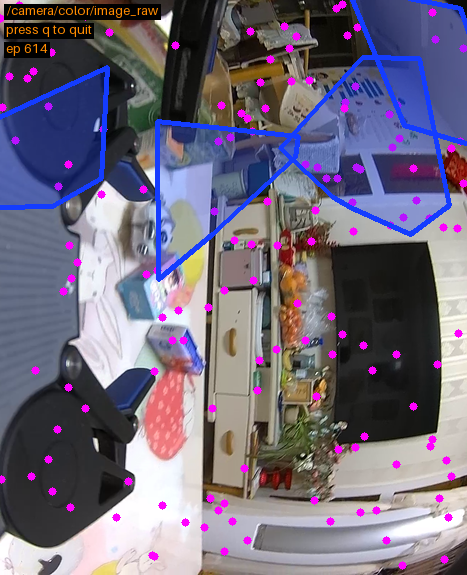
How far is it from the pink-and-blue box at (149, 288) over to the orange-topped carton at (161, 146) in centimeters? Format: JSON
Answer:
{"answer_cm": 15}
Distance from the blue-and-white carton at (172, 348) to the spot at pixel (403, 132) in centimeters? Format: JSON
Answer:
{"answer_cm": 233}
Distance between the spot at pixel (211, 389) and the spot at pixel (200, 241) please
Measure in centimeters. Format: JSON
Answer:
{"answer_cm": 97}
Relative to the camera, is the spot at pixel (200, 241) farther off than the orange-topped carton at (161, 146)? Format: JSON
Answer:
{"answer": true}
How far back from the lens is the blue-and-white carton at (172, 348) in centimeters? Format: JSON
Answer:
{"answer_cm": 29}
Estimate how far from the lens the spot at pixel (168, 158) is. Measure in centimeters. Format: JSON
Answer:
{"answer_cm": 27}
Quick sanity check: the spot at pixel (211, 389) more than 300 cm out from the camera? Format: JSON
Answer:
{"answer": false}
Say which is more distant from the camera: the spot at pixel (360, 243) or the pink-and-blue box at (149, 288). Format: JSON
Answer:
{"answer": "spot at pixel (360, 243)"}
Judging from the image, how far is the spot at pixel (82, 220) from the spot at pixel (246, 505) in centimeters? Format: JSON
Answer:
{"answer_cm": 140}
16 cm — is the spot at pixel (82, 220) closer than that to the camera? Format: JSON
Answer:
{"answer": false}
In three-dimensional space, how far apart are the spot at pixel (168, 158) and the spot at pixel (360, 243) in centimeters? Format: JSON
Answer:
{"answer_cm": 148}
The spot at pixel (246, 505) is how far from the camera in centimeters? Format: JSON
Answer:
{"answer_cm": 99}
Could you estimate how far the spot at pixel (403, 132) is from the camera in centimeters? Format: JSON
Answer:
{"answer_cm": 146}
